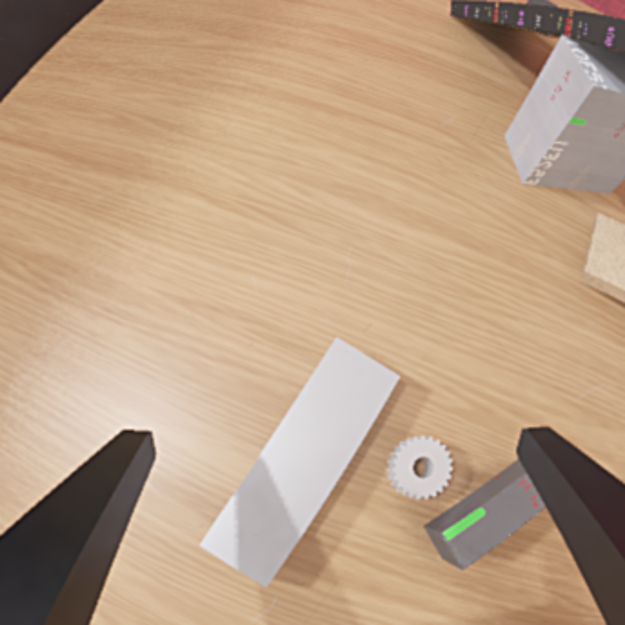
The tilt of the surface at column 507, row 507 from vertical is 90 degrees.
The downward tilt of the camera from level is 70 degrees.
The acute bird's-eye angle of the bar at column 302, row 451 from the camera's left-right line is 58 degrees.
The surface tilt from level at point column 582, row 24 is 90 degrees.
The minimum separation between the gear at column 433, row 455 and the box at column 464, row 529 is 12 mm.
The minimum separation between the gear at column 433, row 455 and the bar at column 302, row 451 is 16 mm.
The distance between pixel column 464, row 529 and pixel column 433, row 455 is 36 mm.
